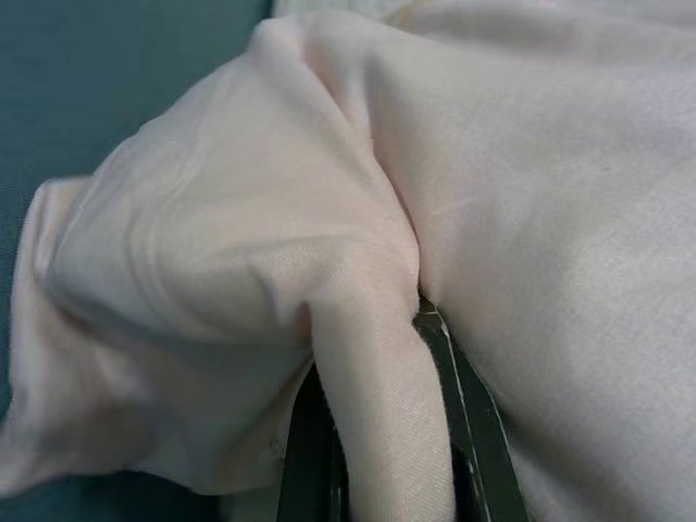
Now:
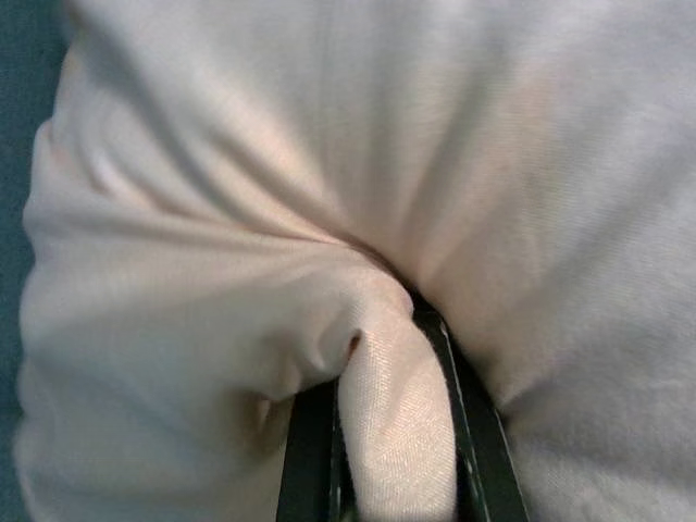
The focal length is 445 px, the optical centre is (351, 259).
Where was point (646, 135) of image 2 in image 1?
out of view
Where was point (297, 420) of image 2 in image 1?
on the gripper
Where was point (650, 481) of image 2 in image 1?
out of view
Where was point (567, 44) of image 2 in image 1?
out of view
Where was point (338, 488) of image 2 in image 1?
on the gripper
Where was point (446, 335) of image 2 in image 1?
on the gripper
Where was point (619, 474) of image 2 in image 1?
out of view
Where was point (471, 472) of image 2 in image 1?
on the gripper
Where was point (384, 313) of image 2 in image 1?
moved
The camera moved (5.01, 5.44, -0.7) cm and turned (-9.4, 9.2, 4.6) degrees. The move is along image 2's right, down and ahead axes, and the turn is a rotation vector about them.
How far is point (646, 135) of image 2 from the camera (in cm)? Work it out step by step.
In image 1: out of view, so can't triangulate
Depth by eye: about 6.0 cm
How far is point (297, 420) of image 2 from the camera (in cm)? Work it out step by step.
In image 1: it moves with the camera, so can't triangulate
Depth by eye: about 6.6 cm
